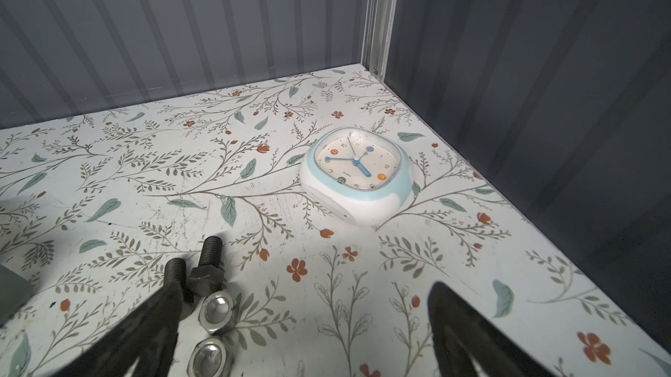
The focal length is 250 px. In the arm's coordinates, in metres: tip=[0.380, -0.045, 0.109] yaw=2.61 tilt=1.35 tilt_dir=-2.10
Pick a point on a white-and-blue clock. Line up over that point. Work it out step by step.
White-and-blue clock: pixel (359, 175)
Spot straight below the gripper: (309, 366)
Offset right in the image ~ 0.049 m
Offset up in the image ~ 0.122 m
Image right, in the arm's axes = (cos(yaw), sin(yaw)) = (cos(2.61), sin(2.61)) = (-0.862, 0.507)
Image up, in the arm's axes = (-sin(yaw), cos(yaw)) = (-0.507, -0.862)
Move = offset right * image right + offset up * image up = 0.049 * (-0.862, 0.507) + 0.122 * (-0.507, -0.862) = (-0.104, -0.080) m
Target = tip + move = (0.380, -0.045) + (-0.104, -0.080) = (0.276, -0.125) m
Length of the move = sqrt((-0.104)**2 + (-0.080)**2) = 0.131 m
Lined up before moving (within 0.02 m)? 0.131 >= 0.02, so no
